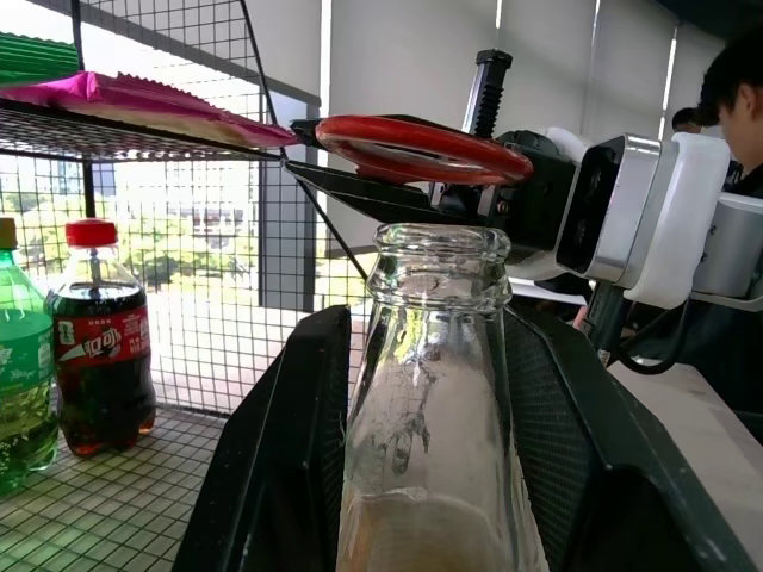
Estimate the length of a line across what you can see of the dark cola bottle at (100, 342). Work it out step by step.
Actual span ~ 15.4 cm
Edge pixels: (87, 219), (112, 446)
Span in the image = sqrt((112 - 87)**2 + (446 - 219)**2) = 228 px
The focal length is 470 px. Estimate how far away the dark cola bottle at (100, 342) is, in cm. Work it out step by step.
Distance = focal length * actual span / span in the image = 470 * 15.4 / 228 = 31.7 cm
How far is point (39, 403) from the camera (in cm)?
28.1
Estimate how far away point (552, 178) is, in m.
0.158
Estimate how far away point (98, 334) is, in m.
0.297
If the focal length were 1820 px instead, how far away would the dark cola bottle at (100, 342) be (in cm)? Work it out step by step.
Distance = focal length * actual span / span in the image = 1820 * 15.4 / 228 = 122.9 cm
